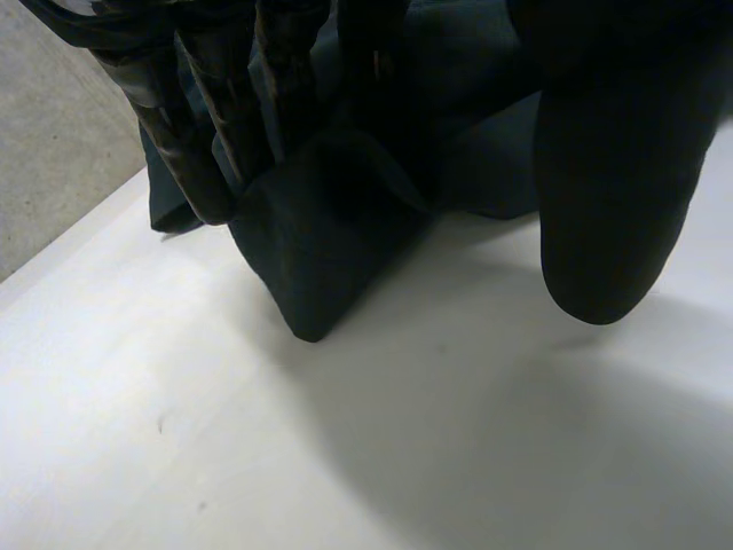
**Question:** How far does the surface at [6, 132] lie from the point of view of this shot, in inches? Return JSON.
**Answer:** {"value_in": 20.3}

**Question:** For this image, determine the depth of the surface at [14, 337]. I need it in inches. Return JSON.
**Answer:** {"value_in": 15.5}

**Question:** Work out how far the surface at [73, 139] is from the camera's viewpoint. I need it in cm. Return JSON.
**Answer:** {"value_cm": 55.4}

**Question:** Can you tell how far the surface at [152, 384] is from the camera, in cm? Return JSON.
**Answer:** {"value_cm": 28.4}

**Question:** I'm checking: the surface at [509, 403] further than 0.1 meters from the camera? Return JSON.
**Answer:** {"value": true}

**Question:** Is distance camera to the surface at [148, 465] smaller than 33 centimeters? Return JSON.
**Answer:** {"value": true}

